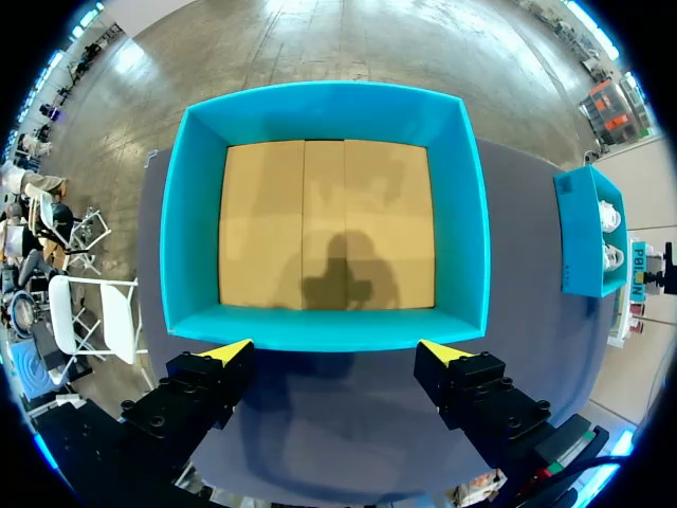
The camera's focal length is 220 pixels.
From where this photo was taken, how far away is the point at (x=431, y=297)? 0.339 m
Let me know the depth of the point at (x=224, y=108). 0.225 m
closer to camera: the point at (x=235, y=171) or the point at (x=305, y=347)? the point at (x=305, y=347)
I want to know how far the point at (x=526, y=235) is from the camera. 0.346 m
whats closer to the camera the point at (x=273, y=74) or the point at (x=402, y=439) the point at (x=402, y=439)
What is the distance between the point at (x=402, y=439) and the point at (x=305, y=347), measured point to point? 0.368 m
